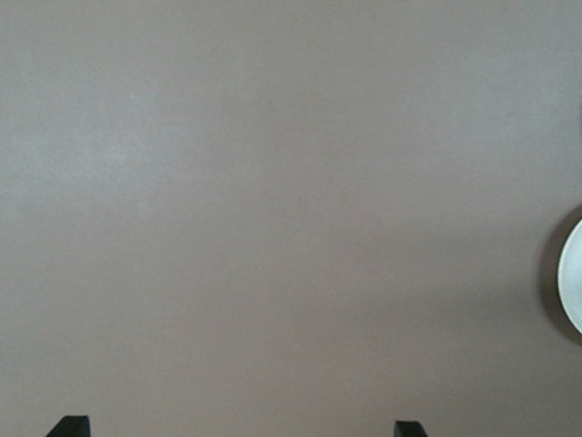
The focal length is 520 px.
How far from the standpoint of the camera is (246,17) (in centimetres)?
60.5

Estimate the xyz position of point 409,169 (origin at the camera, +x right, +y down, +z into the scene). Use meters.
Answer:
(0.141, -0.058, 0.622)

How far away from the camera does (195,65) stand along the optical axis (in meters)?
0.606

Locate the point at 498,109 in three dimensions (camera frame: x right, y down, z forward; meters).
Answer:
(0.244, -0.128, 0.621)

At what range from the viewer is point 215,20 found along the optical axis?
0.604 meters

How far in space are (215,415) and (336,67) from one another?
45.1 centimetres

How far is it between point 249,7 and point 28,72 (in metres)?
0.268

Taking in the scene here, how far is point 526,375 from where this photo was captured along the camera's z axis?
2.120ft

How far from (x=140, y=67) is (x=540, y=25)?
1.530 feet

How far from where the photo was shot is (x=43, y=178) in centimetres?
60.9

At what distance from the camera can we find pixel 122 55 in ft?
1.977

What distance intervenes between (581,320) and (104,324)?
1.911ft

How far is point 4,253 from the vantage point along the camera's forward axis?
0.614 meters

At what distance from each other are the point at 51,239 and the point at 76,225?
0.120 ft

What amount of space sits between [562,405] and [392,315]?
253 mm

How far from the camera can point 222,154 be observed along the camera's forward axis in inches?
24.17

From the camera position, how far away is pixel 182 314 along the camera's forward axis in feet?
2.054

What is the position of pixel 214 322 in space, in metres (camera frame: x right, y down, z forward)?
(-0.095, 0.128, 0.628)
